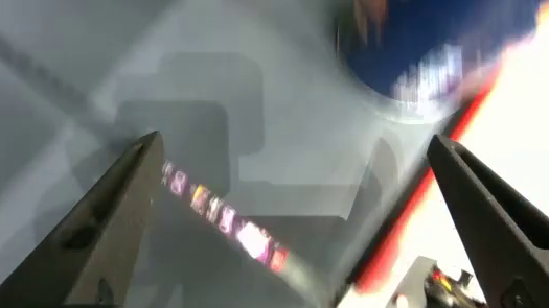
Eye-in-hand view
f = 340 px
Q: Distance from the spot at pixel 25,113 to the spot at pixel 48,250, in metres? Roughly is fine.
A: around 0.12 metres
Q: From the camera, how far is the spot at pixel 25,113, in metres? Roughly is fine.
A: around 0.16 metres
Q: Find the depth of the spot at pixel 238,40. Measure in metres. Roughly is fine.
A: around 0.17 metres
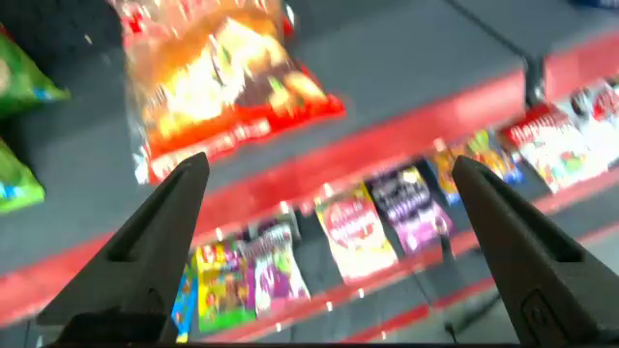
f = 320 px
Q: Distance from the spot at pixel 536,174 to the spot at pixel 404,184, in metres? Roughly is fine.
A: around 0.26 metres
Q: From the camera, how far is the spot at pixel 404,184, in metres? Roughly is fine.
A: around 0.68 metres
Q: Find the depth of the spot at pixel 536,174. Measure in metres. Roughly is fine.
A: around 0.65 metres
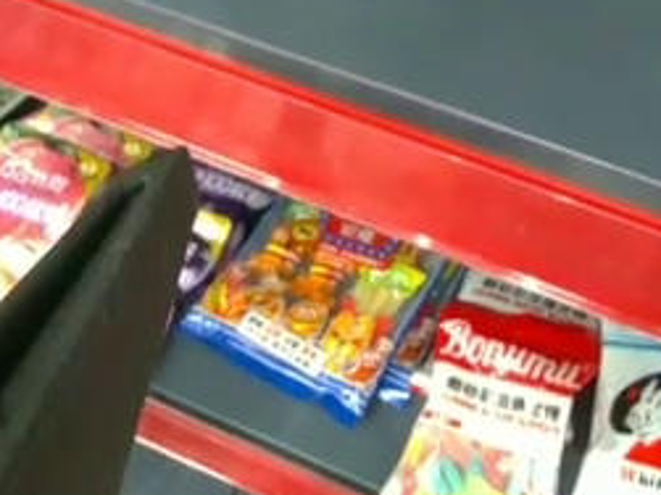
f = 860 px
Q: Distance from the spot at pixel 583,414 to the spot at pixel 651,454, in metres? Roughly is fine.
A: around 0.06 metres
Q: From the camera, how far is the spot at pixel 175,451, in metres? Roughly is fine.
A: around 0.72 metres
Q: Find the depth of the spot at pixel 317,169. Measure in metres. Roughly is fine.
A: around 0.30 metres
